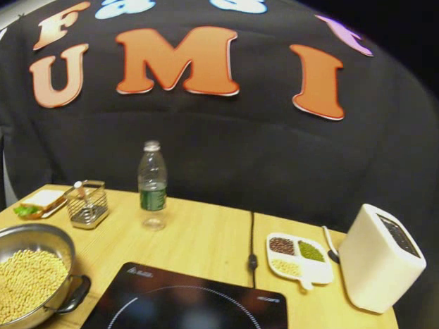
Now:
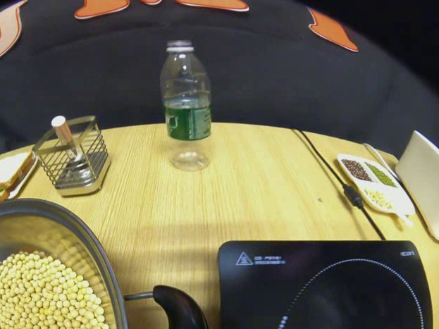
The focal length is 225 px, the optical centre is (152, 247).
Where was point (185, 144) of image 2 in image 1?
[154, 213]
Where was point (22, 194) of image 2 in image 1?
[50, 218]
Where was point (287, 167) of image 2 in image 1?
[218, 238]
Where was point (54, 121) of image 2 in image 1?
[76, 184]
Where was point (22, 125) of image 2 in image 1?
[66, 166]
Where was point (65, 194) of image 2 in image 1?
[74, 225]
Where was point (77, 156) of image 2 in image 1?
[88, 205]
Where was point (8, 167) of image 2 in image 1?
[47, 197]
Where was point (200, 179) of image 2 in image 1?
[151, 237]
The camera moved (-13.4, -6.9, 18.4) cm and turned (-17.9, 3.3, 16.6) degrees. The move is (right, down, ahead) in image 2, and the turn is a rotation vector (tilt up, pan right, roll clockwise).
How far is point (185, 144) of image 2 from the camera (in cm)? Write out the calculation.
Same point in image 1: (154, 213)
Lens distortion: too large to triangulate
Depth by eye ≈ 28.8 cm
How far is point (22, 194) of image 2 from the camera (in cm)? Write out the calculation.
Same point in image 1: (50, 218)
Lens distortion: too large to triangulate
Depth by eye ≈ 36.1 cm
